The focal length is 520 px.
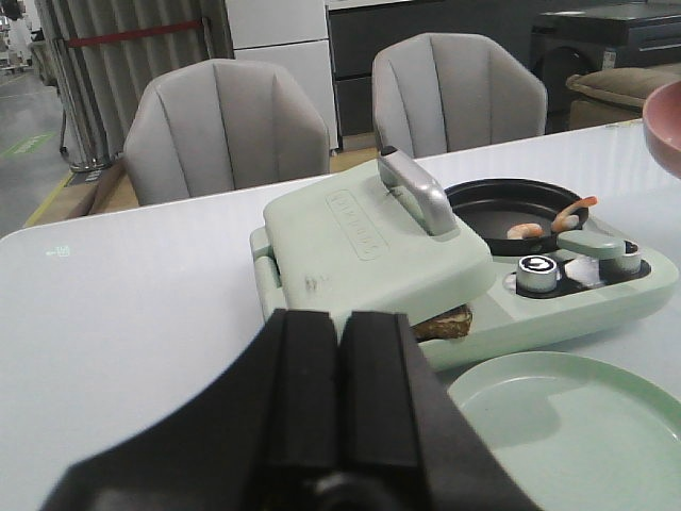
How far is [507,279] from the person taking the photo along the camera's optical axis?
476 mm

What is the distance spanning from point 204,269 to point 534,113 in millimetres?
1031

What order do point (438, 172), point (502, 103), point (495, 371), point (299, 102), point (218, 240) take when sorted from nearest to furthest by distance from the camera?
point (495, 371) < point (218, 240) < point (438, 172) < point (299, 102) < point (502, 103)

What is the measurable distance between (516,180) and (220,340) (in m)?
0.394

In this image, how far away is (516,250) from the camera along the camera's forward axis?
510 millimetres

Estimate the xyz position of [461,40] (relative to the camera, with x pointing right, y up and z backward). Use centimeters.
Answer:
(32.3, 51.5, -141.6)

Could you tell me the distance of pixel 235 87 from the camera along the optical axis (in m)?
1.319

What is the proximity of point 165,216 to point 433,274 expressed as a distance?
58.0 cm

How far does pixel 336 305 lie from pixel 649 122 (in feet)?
1.143

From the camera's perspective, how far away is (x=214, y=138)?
1.327 meters

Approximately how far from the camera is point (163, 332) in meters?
0.563

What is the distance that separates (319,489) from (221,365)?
1.489 feet

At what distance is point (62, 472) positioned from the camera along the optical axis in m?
0.407

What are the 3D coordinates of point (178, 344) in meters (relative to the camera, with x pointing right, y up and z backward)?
(-0.168, -0.116, -0.541)

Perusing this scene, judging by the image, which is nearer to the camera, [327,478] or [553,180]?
[327,478]

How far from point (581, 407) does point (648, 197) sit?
0.454 m

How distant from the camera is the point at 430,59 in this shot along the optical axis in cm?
141.8

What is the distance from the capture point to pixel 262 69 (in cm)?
131.8

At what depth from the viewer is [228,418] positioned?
76 mm

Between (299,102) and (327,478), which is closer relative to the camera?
(327,478)

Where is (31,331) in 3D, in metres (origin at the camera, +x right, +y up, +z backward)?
(-0.347, -0.111, -0.589)

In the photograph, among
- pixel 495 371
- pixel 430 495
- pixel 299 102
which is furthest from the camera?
pixel 299 102

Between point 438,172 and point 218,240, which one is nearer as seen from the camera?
point 218,240
